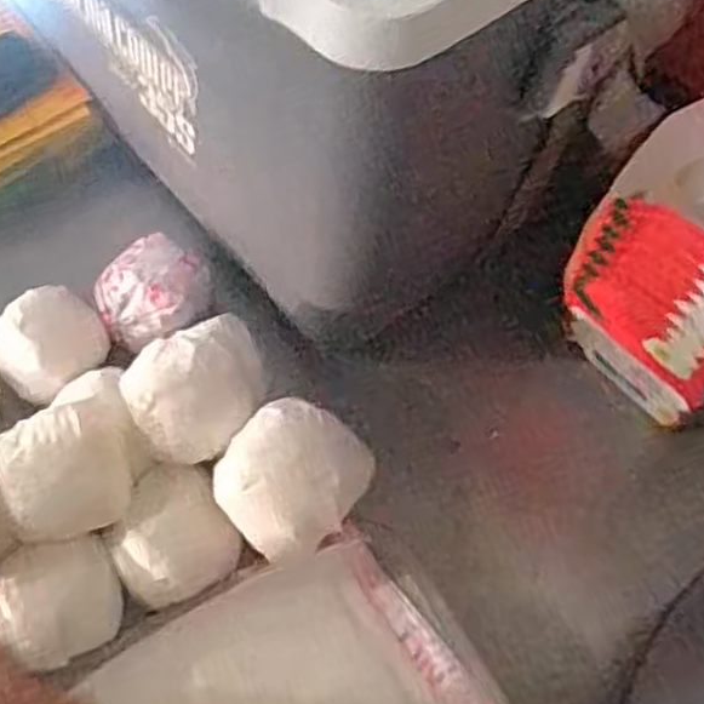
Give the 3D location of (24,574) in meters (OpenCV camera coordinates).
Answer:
(-0.193, 0.129, 0.539)

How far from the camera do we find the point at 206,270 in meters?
0.662

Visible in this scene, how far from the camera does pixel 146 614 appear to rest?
1.836 ft

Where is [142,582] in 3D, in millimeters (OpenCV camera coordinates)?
(-127, 133, 560)

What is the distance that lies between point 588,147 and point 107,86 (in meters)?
0.367

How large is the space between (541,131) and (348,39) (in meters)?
0.188

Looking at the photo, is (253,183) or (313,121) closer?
(313,121)

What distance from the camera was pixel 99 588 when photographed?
0.553 m

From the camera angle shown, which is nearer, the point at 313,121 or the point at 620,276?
the point at 313,121

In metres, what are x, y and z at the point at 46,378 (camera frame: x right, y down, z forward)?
(-0.207, 0.019, 0.605)

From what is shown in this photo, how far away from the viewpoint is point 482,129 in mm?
534

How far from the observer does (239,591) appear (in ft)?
1.898

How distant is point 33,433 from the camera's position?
21.11 inches

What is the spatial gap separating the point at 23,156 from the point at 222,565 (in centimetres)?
34.6

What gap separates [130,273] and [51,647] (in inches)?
9.41

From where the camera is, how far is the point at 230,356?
0.565 meters

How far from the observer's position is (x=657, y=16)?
45.4 centimetres

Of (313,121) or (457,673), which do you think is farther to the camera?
(457,673)

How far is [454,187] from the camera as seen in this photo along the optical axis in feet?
1.853

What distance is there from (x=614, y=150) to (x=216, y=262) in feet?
0.923
